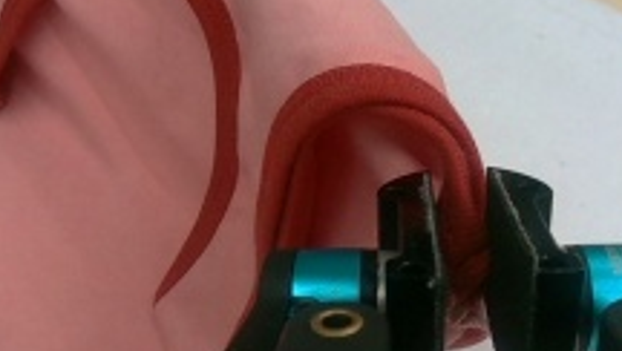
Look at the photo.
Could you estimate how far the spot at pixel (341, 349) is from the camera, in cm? Approximately 6.7 centimeters.
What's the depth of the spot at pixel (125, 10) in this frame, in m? Approximately 0.249 meters.
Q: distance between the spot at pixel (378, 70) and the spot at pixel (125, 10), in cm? Approximately 16.0 centimeters.
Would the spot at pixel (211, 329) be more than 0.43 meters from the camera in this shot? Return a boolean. False
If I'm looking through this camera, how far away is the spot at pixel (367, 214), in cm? Approximately 13.3 centimeters.
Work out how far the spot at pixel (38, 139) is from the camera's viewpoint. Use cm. Approximately 27.2 centimeters.
